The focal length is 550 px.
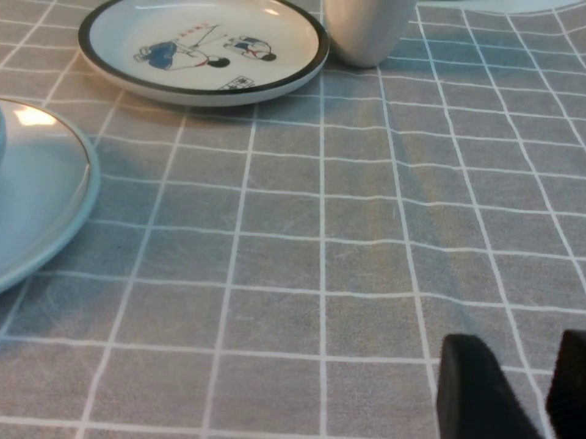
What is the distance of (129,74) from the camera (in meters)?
0.417

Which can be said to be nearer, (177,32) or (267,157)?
(267,157)

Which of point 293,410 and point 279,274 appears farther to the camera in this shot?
point 279,274

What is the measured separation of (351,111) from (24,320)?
261mm

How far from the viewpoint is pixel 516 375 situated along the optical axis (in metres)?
0.252

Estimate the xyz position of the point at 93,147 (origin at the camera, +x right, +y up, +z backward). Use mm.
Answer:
(-126, 46, -360)

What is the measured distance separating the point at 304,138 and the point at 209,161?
0.070 meters

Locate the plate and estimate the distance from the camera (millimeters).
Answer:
[28, 202], 300 millimeters

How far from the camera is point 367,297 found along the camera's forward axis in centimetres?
28.1

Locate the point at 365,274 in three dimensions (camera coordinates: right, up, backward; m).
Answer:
(0.039, -0.029, -0.292)

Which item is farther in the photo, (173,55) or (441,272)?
(173,55)

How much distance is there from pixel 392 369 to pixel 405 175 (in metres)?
0.150

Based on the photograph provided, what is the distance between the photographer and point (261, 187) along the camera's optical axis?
342mm

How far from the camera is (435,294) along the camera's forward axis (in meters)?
0.286

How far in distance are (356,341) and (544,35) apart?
0.427 metres

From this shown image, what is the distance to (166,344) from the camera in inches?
9.98

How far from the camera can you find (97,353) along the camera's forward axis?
0.249 metres

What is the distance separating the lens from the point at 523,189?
359 mm
